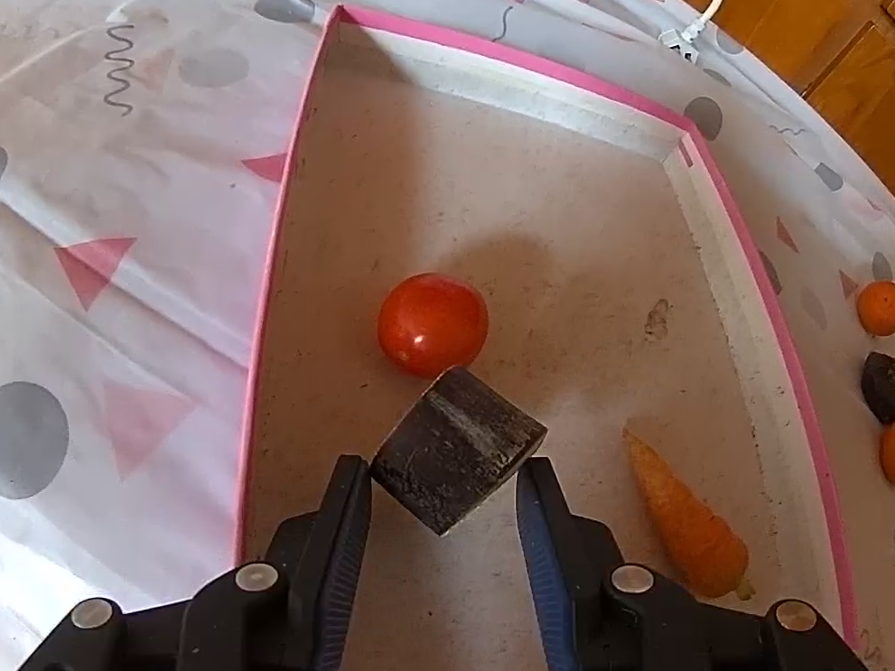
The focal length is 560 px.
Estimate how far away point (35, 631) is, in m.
0.10
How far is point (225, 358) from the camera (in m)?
0.14
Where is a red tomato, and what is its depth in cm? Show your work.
Location: (433, 326)
Endpoints: (380, 308), (482, 344)
Size in pixels = √((482 - 380)² + (344 - 308)²) = 108 px
Real size ≈ 2.9 cm
Distance = focal length × real size / size in pixels = 560 × 2.9 / 108 = 15.0 cm
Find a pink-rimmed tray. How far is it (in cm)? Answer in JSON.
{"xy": [498, 167], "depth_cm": 21.8}
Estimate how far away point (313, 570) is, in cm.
7.7
